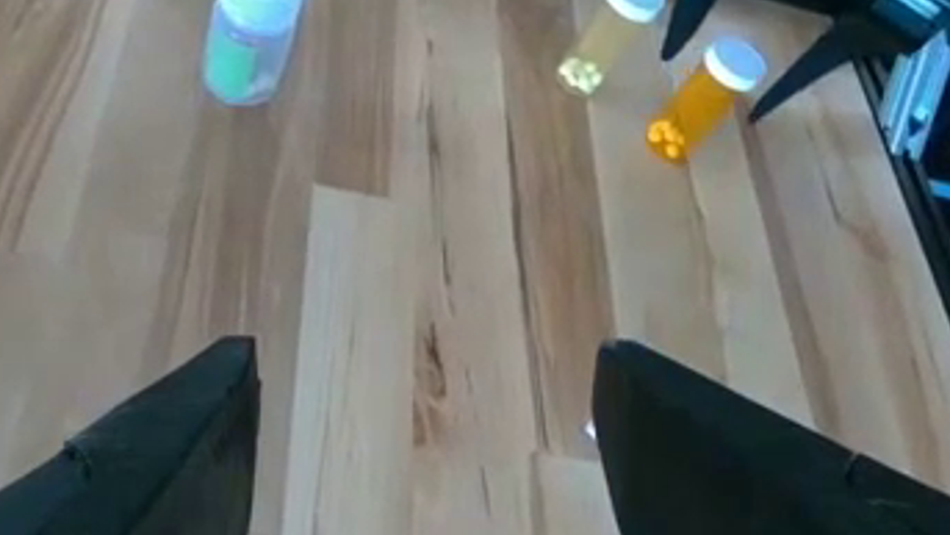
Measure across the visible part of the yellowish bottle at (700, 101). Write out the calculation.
Physical size ≈ 6.3 cm
Edges: (654, 151), (750, 47)
Apparent size = √((750 - 654)² + (151 - 47)²) = 142 px
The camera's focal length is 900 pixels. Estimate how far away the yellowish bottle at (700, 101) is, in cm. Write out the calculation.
Depth = focal length × physical size / apparent size = 900 × 6.3 / 142 = 39.9 cm
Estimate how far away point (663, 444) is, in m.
0.09
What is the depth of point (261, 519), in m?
0.29
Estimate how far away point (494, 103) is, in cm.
41.5
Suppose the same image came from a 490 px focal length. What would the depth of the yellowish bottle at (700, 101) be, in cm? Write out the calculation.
Depth = focal length × physical size / apparent size = 490 × 6.3 / 142 = 21.7 cm
